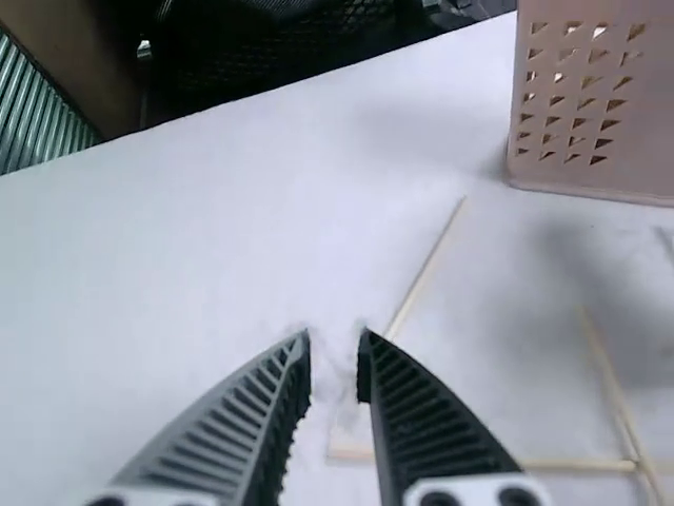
range to the diagonal chopstick at (428, 268) = 29.4 cm
range to the spot at pixel (441, 93) = 37.0 cm
range to the spot at pixel (82, 308) = 32.9 cm
range to the spot at pixel (445, 424) = 9.7 cm
range to the spot at pixel (157, 202) = 36.4 cm
range to the spot at pixel (218, 192) = 35.6 cm
line length the diagonal chopstick at (428, 268) to the spot at pixel (646, 258) = 12.1 cm
the spot at pixel (646, 258) vs the spot at pixel (161, 93) closest = the spot at pixel (646, 258)
